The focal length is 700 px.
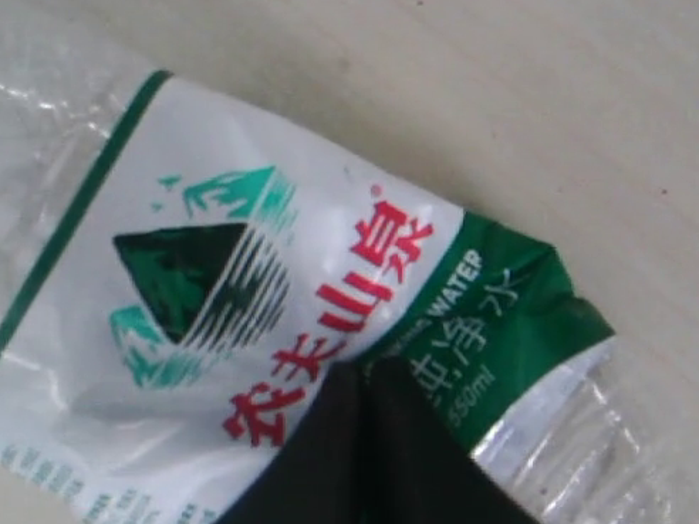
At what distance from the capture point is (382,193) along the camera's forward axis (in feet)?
0.34

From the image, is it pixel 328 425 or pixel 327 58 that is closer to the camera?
pixel 328 425

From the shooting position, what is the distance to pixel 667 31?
0.11 metres

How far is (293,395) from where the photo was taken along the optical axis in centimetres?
10.8

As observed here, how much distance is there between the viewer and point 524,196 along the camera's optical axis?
115mm

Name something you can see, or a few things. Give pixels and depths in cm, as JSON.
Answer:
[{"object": "bottle", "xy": [249, 284], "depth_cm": 10.4}]

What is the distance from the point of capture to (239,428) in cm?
10.9

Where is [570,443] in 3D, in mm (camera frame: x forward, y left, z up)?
(118, -37, -30)

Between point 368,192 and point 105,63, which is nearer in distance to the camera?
point 368,192

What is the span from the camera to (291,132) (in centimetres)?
10.3

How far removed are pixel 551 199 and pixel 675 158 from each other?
2.0 centimetres

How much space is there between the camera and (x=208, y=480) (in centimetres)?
10.8

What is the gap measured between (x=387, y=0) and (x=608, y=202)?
0.162 ft

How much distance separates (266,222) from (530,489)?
63mm

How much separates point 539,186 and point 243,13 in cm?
5.9

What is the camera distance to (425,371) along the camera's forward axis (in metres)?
0.11

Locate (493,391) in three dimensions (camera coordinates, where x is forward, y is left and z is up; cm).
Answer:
(10.5, -2.2, -1.9)
